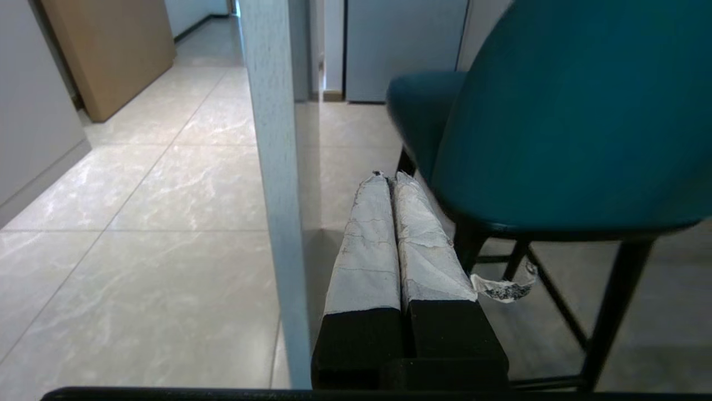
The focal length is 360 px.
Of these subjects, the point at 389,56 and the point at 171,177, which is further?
the point at 389,56

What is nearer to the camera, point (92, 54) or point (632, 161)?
point (632, 161)

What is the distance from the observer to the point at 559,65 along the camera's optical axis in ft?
0.91

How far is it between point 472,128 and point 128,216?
1236 millimetres

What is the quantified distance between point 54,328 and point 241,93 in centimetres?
162.4

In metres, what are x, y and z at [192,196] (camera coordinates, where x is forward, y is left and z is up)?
(1.324, 0.612, 0.033)

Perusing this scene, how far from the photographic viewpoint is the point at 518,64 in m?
0.29

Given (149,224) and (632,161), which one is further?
(149,224)

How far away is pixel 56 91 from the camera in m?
1.36

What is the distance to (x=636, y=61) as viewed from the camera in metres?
0.27

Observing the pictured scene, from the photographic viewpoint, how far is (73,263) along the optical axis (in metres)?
1.03

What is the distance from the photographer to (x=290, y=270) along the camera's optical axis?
0.48m

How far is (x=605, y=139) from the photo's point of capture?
316 mm

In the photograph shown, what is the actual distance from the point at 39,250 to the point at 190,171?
1.816 feet

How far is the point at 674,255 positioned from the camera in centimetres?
118.6

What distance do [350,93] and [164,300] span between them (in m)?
1.51

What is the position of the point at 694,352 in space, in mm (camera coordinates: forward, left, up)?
(906, -847, -371)

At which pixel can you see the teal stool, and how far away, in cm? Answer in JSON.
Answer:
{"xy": [567, 111], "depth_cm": 29.9}
